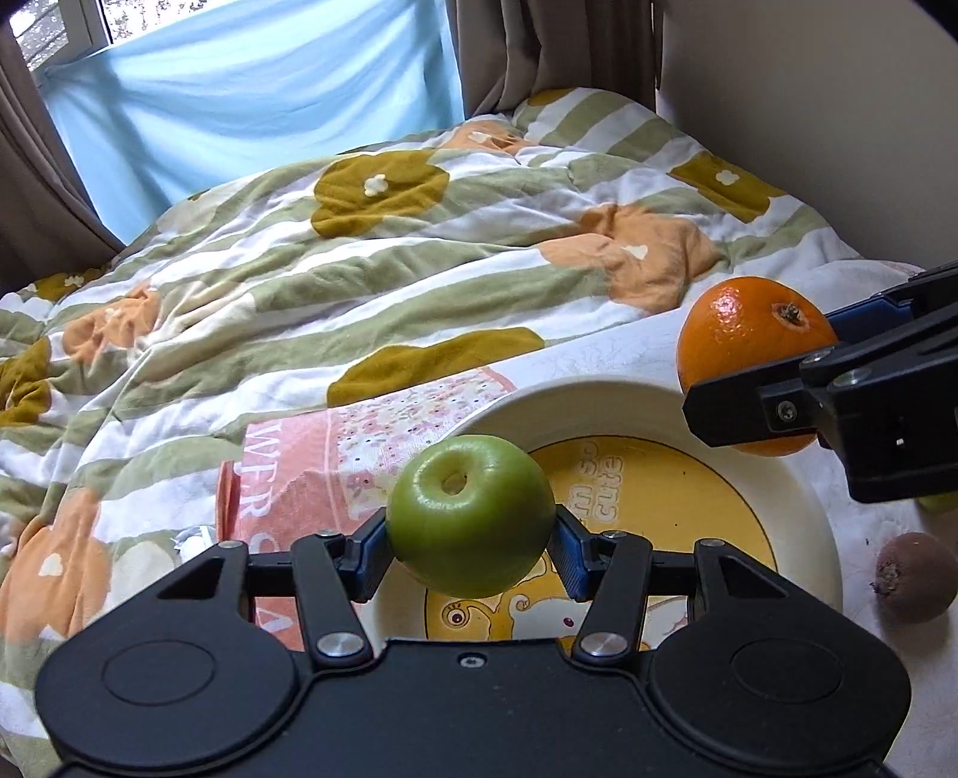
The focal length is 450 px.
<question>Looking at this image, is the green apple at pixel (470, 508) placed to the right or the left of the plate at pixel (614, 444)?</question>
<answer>left</answer>
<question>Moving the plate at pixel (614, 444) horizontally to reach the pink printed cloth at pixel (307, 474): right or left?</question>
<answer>left</answer>
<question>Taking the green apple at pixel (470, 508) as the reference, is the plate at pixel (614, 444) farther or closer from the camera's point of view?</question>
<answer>farther</answer>
